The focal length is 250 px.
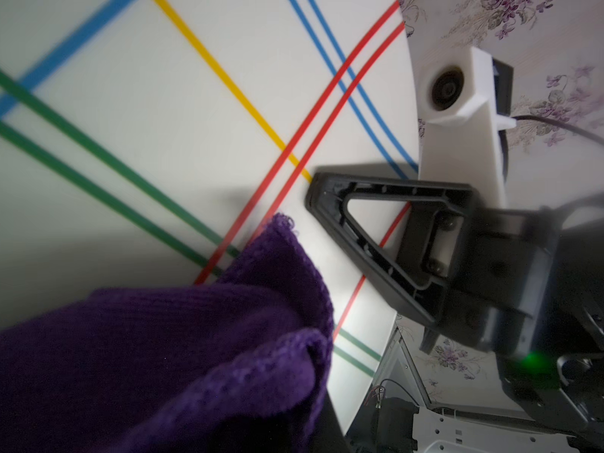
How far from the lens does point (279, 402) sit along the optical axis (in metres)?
0.06

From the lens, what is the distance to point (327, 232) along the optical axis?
10.5cm

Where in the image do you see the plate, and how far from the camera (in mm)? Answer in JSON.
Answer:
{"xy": [136, 137], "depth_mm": 65}

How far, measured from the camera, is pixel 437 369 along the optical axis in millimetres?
733

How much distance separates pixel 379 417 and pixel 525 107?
617 mm

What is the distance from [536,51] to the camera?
465mm

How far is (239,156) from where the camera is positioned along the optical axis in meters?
0.08

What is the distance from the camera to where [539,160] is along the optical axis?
1.652ft

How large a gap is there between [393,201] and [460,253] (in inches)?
1.57

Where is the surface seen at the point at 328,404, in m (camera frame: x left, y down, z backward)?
(-0.007, 0.043, -0.066)

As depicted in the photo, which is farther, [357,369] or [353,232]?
[357,369]

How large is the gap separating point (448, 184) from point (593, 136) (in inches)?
22.63

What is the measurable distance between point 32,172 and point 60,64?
0.076 feet

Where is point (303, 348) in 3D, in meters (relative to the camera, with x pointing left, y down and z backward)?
(0.000, 0.030, -0.067)

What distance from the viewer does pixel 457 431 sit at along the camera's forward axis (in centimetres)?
38.3

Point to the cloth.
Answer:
[136, 353]

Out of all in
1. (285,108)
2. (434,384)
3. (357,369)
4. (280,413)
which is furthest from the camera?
(434,384)

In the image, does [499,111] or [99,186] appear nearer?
[99,186]

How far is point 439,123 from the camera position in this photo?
0.14 metres
